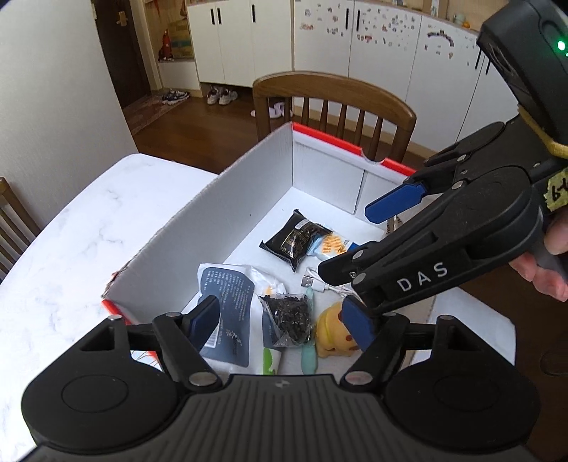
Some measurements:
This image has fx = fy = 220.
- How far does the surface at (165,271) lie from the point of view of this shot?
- About 18.4 centimetres
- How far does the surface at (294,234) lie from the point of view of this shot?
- About 25.5 centimetres
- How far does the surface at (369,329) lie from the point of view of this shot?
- About 9.0 centimetres
